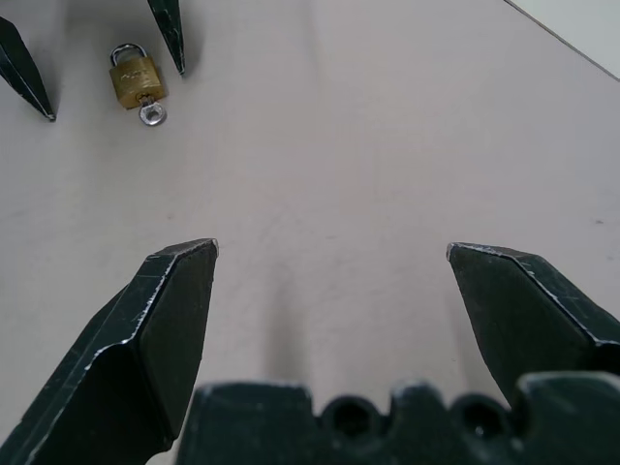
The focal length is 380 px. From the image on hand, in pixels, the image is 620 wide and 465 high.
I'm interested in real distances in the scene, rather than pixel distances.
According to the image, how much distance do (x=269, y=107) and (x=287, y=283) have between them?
9.5 cm

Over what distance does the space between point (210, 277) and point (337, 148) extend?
106mm

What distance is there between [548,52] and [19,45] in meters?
0.28

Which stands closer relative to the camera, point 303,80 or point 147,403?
point 147,403

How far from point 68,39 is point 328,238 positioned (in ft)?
0.62

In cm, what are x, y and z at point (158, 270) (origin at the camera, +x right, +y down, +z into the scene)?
(-2.7, 0.7, 6.9)

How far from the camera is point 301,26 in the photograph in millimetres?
220

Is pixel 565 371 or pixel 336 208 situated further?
pixel 336 208

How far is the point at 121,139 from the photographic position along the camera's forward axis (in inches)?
7.45

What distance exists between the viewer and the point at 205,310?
93mm

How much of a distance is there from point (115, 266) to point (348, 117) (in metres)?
0.13

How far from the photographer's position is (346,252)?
161 mm

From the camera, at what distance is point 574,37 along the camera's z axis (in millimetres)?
218

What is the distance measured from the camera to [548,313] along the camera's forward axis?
0.214ft

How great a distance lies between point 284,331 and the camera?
5.81 inches

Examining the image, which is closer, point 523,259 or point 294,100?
point 523,259

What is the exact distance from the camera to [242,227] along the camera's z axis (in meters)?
0.17

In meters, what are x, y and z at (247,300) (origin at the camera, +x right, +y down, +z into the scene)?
(-0.023, 0.028, 0.153)

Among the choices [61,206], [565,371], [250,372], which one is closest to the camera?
[565,371]

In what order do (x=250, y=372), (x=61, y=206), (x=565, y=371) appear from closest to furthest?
1. (x=565, y=371)
2. (x=250, y=372)
3. (x=61, y=206)

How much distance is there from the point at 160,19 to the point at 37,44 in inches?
3.19

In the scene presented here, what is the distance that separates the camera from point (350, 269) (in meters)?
0.16

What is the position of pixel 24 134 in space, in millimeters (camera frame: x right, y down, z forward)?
(-142, -48, 191)
